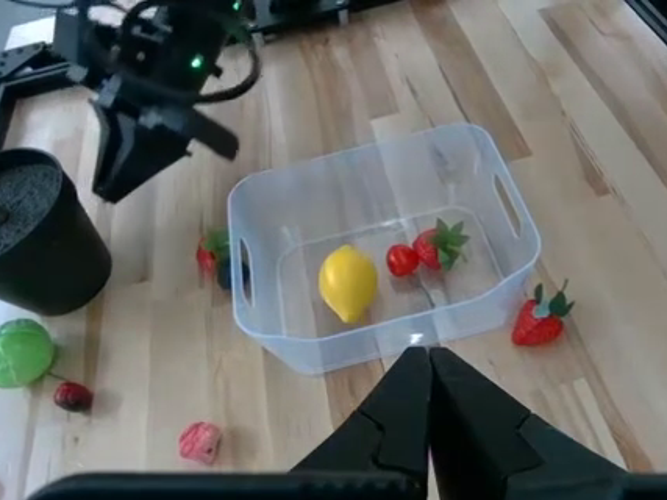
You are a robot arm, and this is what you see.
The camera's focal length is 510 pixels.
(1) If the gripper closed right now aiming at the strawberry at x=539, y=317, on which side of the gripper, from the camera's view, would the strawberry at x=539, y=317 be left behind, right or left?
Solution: Right.
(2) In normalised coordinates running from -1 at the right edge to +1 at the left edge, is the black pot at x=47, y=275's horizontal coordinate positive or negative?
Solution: Positive.
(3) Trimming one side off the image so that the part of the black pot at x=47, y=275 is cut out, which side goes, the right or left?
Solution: Left.
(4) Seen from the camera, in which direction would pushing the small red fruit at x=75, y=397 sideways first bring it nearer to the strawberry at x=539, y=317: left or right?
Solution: Right.
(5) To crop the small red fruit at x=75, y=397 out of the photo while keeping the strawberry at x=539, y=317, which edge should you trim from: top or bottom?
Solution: Bottom.
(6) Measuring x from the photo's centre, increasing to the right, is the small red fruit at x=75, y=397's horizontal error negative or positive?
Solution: Negative.
